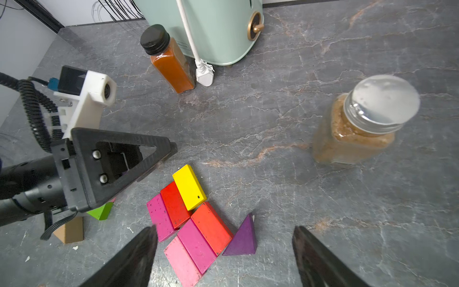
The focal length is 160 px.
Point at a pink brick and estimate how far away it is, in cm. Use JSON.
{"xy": [179, 258], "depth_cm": 22.3}
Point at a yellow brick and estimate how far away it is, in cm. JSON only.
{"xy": [193, 196], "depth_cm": 24.4}
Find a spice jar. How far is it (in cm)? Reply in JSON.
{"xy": [364, 118], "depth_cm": 12.3}
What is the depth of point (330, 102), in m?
0.246
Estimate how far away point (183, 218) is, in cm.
23.8
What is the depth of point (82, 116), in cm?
17.9
